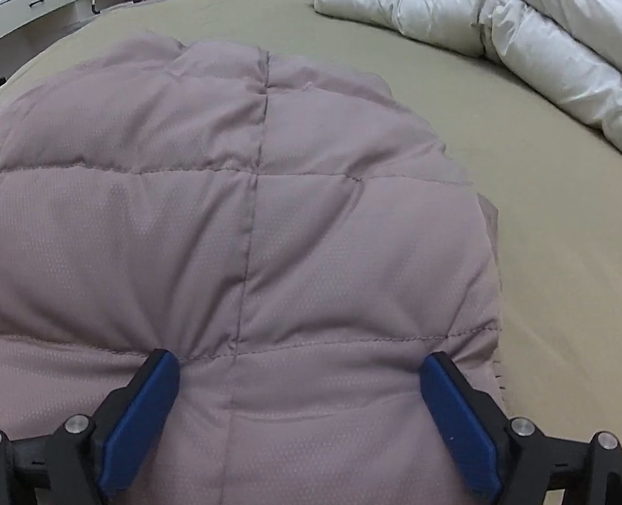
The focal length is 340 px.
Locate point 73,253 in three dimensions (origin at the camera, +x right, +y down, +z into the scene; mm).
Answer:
(-81, 0, 98)

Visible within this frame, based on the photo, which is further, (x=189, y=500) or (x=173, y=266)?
(x=173, y=266)

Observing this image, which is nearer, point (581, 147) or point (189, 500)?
point (189, 500)

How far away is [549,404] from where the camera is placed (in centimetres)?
11.8

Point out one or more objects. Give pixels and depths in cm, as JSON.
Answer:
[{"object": "rolled white duvet", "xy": [521, 33], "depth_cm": 35.3}, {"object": "bed", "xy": [577, 278], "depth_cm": 17.2}]

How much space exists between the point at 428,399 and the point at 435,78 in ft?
1.357

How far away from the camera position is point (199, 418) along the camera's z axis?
0.307 feet

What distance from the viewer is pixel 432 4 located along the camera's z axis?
44.4 cm

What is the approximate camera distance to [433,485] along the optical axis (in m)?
0.075

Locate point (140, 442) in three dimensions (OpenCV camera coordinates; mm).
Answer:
(-43, 49, 70)

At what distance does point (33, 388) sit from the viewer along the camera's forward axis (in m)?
0.081

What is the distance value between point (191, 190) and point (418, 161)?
10.0 centimetres

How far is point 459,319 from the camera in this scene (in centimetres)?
11.3

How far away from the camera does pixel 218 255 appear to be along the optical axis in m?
0.114

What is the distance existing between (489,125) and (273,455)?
0.354 m

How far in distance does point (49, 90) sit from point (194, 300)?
0.139 m

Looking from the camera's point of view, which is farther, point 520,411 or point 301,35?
point 301,35

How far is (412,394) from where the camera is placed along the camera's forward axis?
102 millimetres
